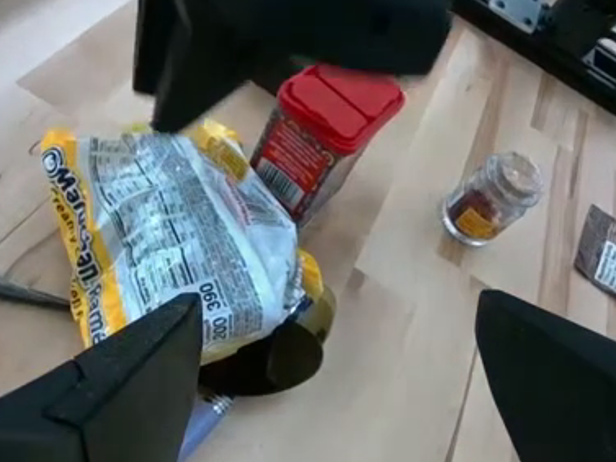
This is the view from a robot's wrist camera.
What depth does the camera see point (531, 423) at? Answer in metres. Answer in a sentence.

The estimated depth of point (531, 423) from the camera is 0.09 metres.

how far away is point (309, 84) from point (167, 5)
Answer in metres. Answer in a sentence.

The Euclidean distance from point (167, 5) to point (309, 84) measures 0.07 metres.

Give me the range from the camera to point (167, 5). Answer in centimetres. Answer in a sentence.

From where the picture was taken, point (167, 5) is about 22 centimetres away.

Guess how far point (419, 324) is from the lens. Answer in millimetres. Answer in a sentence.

The z-distance from the camera to point (419, 324) is 309 millimetres.

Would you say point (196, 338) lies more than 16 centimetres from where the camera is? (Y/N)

N.

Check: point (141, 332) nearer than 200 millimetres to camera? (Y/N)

Y.

